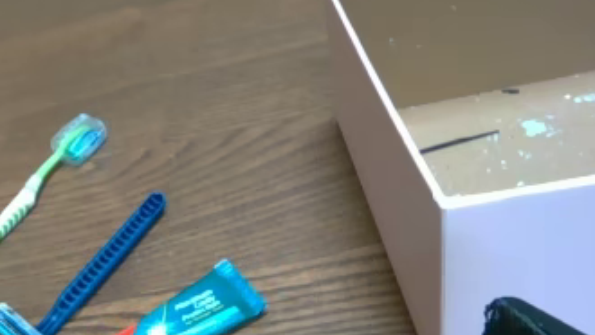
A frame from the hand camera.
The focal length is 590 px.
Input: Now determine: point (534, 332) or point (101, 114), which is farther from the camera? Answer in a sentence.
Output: I'd go with point (101, 114).
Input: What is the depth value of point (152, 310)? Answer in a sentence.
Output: I'd say 267 mm.
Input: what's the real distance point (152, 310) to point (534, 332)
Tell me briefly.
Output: About 207 mm.
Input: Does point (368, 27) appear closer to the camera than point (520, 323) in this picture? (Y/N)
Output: N
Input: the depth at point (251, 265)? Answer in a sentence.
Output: The camera is 300 mm from point (251, 265).
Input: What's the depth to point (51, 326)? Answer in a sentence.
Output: That's 276 mm.
